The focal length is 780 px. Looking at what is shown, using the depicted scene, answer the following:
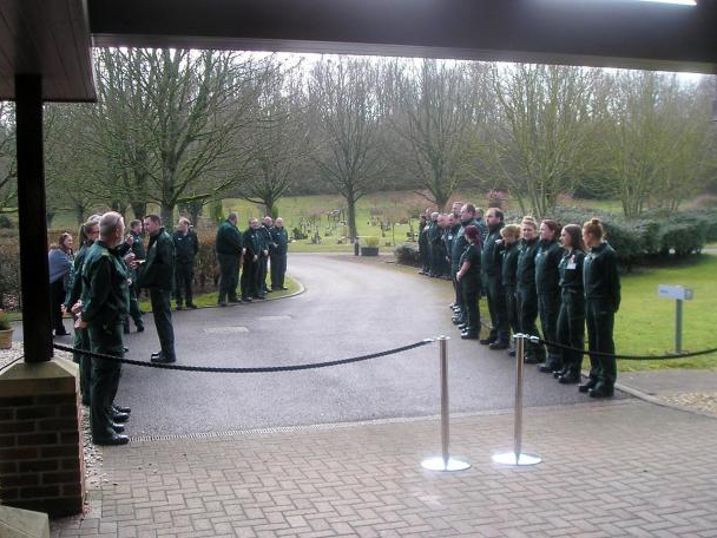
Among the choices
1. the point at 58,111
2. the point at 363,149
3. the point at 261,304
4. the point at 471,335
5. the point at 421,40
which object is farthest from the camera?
the point at 363,149

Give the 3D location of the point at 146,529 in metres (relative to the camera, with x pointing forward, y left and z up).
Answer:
(5.18, 1.41, -1.73)

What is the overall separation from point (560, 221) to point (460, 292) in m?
10.0

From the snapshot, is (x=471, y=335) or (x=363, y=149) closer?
(x=471, y=335)

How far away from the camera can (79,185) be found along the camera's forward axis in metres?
22.2

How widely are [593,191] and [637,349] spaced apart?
71.8 feet

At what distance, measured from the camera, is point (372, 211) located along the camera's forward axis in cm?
5360

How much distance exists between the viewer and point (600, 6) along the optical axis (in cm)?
553

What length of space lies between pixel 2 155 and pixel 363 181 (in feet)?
81.1

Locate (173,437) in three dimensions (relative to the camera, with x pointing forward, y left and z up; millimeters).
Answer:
(7572, 1798, -1637)

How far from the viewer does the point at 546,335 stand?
10730mm

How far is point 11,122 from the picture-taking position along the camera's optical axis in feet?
74.2

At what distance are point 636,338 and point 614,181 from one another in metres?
19.6

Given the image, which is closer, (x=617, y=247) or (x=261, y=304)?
(x=261, y=304)

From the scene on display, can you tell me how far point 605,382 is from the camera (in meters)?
9.26

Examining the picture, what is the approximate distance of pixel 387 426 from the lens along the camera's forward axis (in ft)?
26.3

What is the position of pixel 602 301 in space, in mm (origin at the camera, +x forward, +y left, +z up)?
(9254, -2898, -386)

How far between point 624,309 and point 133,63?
44.9 ft

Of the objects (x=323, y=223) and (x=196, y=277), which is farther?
(x=323, y=223)

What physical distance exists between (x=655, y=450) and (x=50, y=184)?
65.7 ft

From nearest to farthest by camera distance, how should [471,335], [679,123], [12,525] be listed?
[12,525] → [471,335] → [679,123]

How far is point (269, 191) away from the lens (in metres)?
38.6

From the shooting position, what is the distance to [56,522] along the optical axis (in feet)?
17.2
